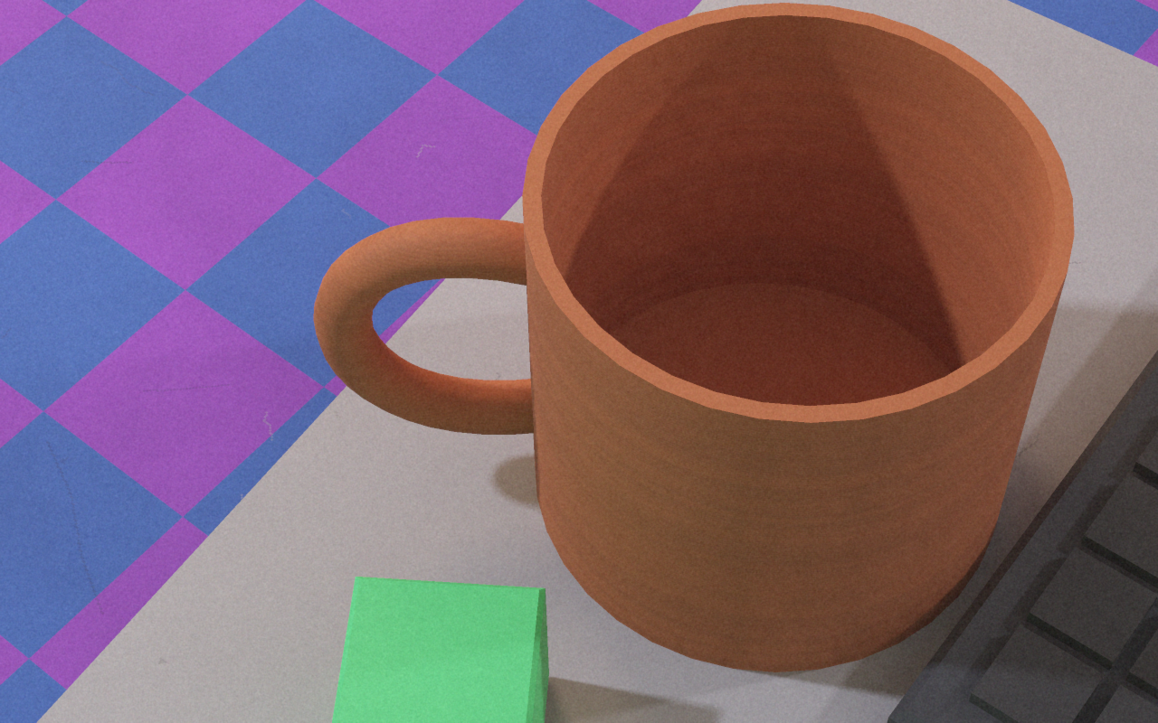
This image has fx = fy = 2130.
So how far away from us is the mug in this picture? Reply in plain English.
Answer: From the viewpoint of this photo, the mug is 419 mm away.
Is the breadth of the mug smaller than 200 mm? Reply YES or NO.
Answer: YES.
